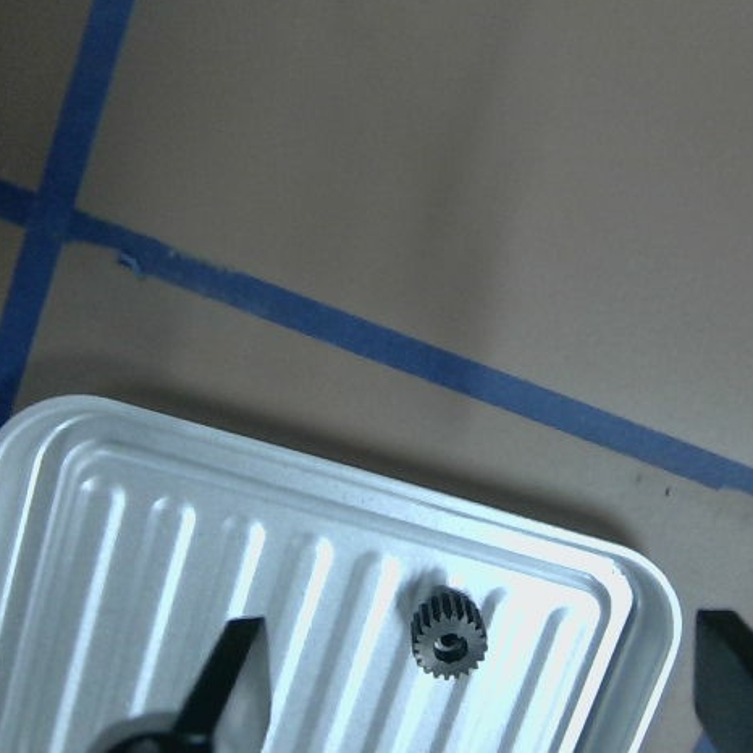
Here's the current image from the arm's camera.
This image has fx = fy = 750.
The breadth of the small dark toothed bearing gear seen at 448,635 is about 2.3 cm.
